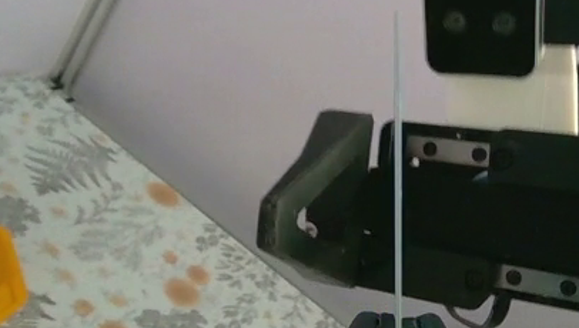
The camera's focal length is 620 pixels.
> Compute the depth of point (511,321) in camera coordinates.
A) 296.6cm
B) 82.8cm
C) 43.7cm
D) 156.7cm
B)
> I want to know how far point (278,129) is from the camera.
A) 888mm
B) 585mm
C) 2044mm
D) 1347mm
A)
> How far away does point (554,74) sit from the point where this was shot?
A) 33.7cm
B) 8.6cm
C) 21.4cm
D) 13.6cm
C)
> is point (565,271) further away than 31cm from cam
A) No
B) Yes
A)
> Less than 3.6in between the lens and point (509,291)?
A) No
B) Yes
A)
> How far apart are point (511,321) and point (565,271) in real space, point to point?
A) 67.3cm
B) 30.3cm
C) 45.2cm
A)
